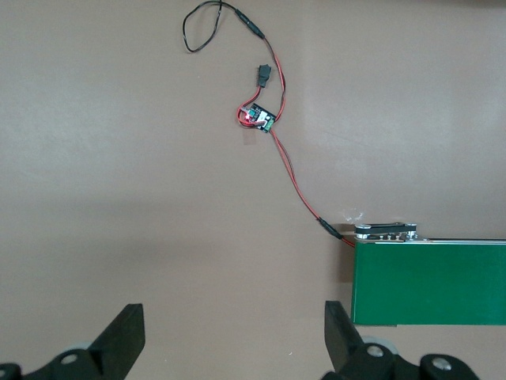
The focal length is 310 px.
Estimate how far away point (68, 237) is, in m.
0.578
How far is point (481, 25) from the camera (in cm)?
55.8
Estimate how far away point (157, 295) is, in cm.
59.5
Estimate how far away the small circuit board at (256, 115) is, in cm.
57.4
